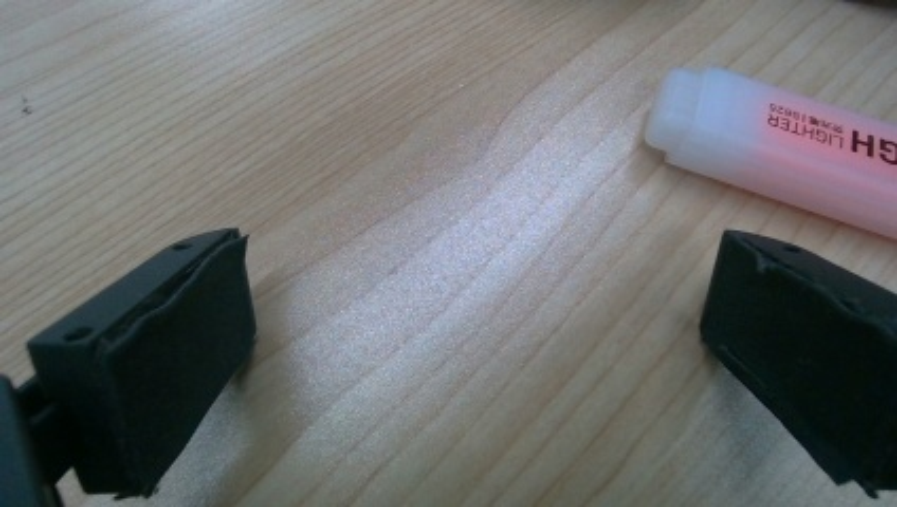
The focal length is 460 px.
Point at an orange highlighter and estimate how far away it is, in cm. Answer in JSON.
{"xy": [785, 148], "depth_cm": 9.8}
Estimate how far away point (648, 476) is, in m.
0.086
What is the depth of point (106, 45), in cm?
12.5
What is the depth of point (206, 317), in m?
0.070
